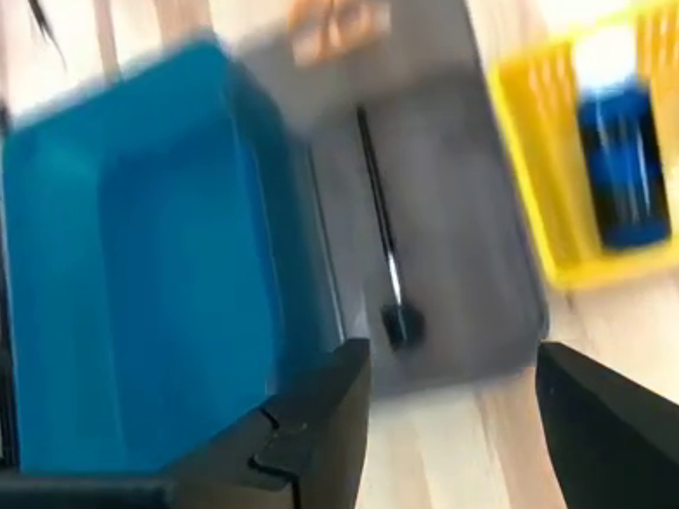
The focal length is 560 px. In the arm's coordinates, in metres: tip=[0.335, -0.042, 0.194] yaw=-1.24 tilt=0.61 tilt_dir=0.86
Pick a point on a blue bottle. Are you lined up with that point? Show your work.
Blue bottle: pixel (615, 101)
Where the gripper would land if it went straight down: (552, 358)
Gap right in the picture ~ 0.037 m
Gap up in the picture ~ 0.112 m
Picture right, in the arm's axes = (cos(yaw), sin(yaw)) = (cos(-1.24), sin(-1.24)) = (0.325, -0.946)
Picture up, in the arm's axes = (-sin(yaw), cos(yaw)) = (0.946, 0.325)
Move = gap right * picture right + gap up * picture up = 0.037 * (0.325, -0.946) + 0.112 * (0.946, 0.325) = (0.118, 0.001) m
Target = tip + move = (0.335, -0.042) + (0.118, 0.001) = (0.453, -0.041) m
Distance to move = sqrt(0.118**2 + 0.001**2) = 0.118 m
Lined up (within 0.02 m)? 0.118 >= 0.02, so no
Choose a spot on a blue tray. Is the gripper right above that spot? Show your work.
Blue tray: pixel (168, 324)
Where the gripper would land if it went straight down: (552, 358)
Gap right in the picture ~ -0.261 m
Gap up in the picture ~ 0.023 m
Picture right, in the arm's axes = (cos(yaw), sin(yaw)) = (cos(-1.24), sin(-1.24)) = (0.325, -0.946)
Picture up, in the arm's axes = (-sin(yaw), cos(yaw)) = (0.946, 0.325)
Move = gap right * picture right + gap up * picture up = -0.261 * (0.325, -0.946) + 0.023 * (0.946, 0.325) = (-0.063, 0.254) m
Target = tip + move = (0.335, -0.042) + (-0.063, 0.254) = (0.272, 0.212) m
Distance to move = sqrt((-0.063)**2 + 0.254**2) = 0.262 m
Lined up (within 0.02 m)? 0.262 >= 0.02, so no
